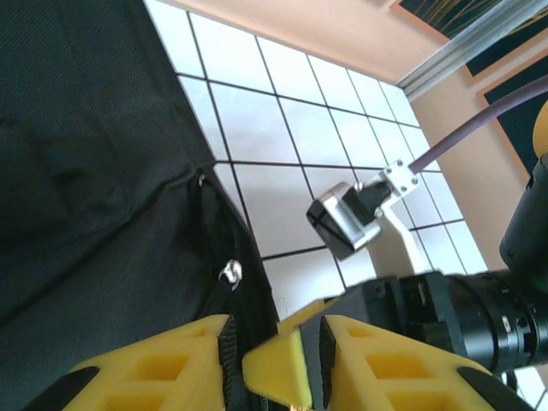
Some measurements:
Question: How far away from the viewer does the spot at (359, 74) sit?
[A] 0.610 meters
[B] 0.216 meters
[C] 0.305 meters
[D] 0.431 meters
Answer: A

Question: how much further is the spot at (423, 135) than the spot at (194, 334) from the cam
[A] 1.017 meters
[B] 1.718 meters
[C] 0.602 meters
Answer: C

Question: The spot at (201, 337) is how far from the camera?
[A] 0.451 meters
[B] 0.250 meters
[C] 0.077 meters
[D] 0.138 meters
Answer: C

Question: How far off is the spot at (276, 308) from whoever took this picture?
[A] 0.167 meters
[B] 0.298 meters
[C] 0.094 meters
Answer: B

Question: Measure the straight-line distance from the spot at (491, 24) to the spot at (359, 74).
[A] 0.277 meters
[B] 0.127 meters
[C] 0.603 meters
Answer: A

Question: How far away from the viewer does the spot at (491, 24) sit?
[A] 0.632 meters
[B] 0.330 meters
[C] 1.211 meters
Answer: A

